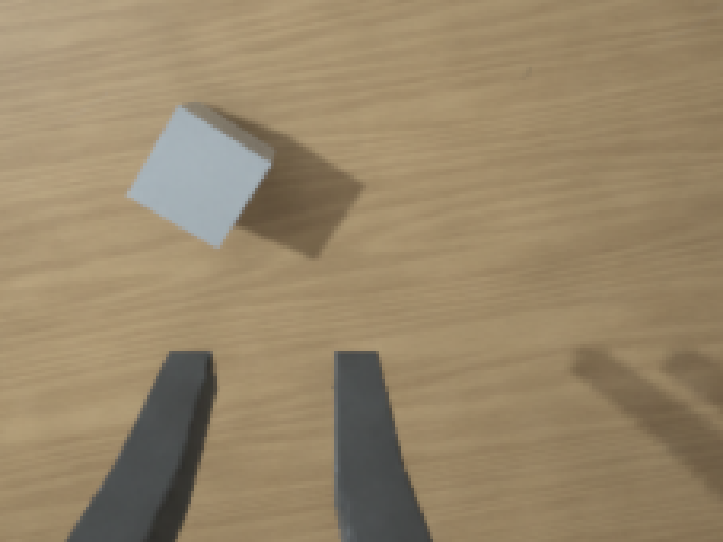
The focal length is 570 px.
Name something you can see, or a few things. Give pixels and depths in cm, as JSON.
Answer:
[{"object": "cube", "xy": [202, 173], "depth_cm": 16.9}]

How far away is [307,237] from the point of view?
213 mm

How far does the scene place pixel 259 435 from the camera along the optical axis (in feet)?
0.785

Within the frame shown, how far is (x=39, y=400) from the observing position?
0.223 metres

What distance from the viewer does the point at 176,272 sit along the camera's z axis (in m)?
0.212

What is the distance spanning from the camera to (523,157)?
21.2 cm

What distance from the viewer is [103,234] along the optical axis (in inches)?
8.01
